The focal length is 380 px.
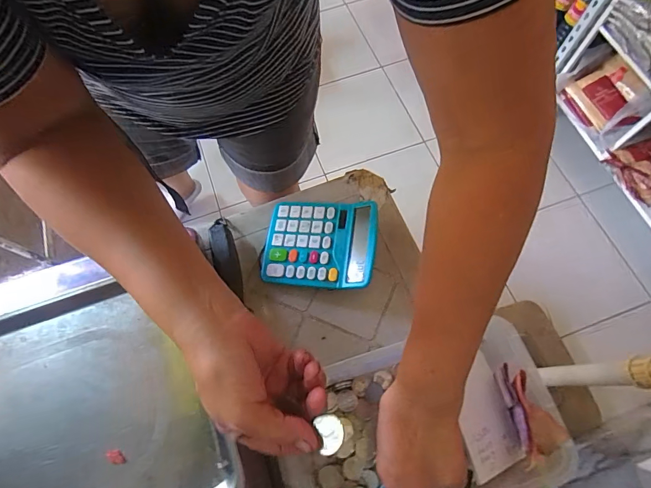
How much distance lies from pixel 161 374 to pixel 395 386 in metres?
0.224

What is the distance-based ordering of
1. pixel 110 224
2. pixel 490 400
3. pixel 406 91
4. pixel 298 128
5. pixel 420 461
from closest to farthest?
1. pixel 110 224
2. pixel 420 461
3. pixel 490 400
4. pixel 298 128
5. pixel 406 91

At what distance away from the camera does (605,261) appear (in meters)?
1.217

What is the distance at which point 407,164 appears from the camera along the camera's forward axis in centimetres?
141.7

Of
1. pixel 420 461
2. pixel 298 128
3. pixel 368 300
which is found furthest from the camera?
pixel 298 128

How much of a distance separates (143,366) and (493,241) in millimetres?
338

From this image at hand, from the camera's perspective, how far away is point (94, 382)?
0.362 meters

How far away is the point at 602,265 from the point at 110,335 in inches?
54.43

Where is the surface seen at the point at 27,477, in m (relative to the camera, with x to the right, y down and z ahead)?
(-0.262, 0.206, 0.329)

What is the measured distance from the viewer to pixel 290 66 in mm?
504

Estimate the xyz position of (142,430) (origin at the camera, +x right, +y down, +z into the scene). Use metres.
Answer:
(-0.168, 0.171, 0.344)

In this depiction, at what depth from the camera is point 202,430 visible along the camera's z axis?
1.121ft

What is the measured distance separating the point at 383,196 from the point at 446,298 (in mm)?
250

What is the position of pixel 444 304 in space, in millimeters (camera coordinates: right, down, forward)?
(100, 51, 317)

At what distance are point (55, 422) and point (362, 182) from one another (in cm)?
44.6

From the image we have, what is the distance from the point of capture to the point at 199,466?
0.328 m

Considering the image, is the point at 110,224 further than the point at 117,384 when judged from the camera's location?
No

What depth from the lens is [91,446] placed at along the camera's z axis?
339 mm

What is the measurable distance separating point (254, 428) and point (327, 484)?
0.652 feet

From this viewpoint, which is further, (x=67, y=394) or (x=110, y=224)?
(x=67, y=394)

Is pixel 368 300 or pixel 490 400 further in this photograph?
pixel 368 300

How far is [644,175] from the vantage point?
3.577ft

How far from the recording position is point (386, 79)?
140.2 cm
